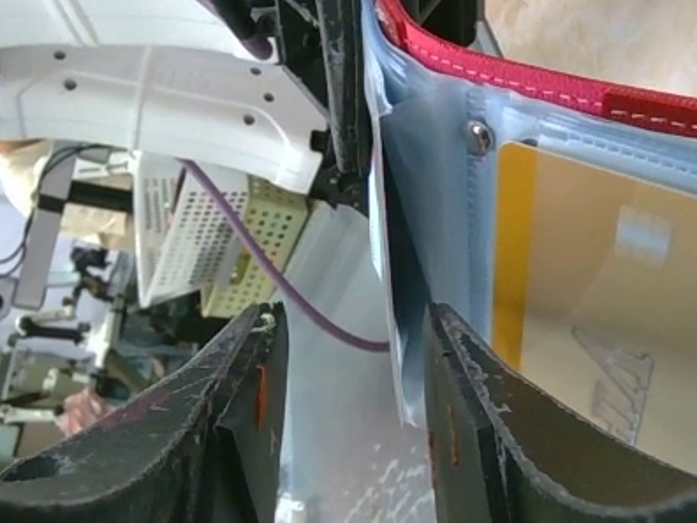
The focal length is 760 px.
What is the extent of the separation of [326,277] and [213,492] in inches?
30.58

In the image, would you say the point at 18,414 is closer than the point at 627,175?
No

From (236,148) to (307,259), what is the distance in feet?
1.60

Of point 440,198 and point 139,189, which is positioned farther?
point 139,189

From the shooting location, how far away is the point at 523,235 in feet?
0.44

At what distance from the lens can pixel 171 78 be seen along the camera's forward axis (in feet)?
1.44

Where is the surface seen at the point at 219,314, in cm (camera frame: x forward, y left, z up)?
(104.4, 17.4, -7.0)

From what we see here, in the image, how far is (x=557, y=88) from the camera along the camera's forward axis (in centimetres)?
11.5

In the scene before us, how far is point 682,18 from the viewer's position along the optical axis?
40.5cm

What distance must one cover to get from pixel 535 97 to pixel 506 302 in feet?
0.14

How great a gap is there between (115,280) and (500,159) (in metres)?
3.23

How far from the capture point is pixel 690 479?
0.226 ft

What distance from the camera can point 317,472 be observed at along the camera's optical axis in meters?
0.76

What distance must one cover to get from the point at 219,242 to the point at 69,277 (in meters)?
2.50

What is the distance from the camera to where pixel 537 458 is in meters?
0.08

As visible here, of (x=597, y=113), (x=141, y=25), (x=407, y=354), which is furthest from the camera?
(x=141, y=25)

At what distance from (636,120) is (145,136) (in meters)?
0.38

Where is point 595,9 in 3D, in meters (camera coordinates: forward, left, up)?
(0.483, -0.162, 0.165)

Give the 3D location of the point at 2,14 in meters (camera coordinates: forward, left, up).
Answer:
(0.358, 0.164, 0.117)

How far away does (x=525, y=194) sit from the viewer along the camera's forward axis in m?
0.13

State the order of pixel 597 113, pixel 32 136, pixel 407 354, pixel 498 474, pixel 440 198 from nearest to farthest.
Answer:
1. pixel 498 474
2. pixel 597 113
3. pixel 440 198
4. pixel 407 354
5. pixel 32 136

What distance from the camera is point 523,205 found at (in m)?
0.13

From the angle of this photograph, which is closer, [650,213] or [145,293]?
[650,213]
